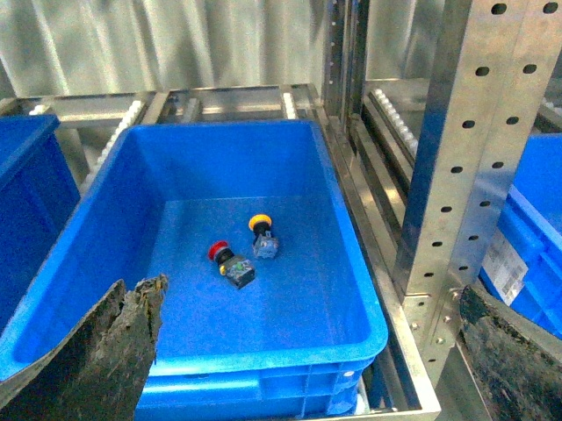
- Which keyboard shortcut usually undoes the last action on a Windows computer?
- Ctrl+Z
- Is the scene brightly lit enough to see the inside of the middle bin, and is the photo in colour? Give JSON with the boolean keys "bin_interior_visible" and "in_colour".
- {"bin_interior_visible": true, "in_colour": true}
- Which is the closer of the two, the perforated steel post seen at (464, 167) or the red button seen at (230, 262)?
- the perforated steel post
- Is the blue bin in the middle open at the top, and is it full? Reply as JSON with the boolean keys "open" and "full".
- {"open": true, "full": false}
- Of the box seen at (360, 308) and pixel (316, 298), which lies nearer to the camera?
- the box seen at (360, 308)
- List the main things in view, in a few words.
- Blue bins, two small button-like parts, metal frame, perforated post, curtain, dark gripper fingers
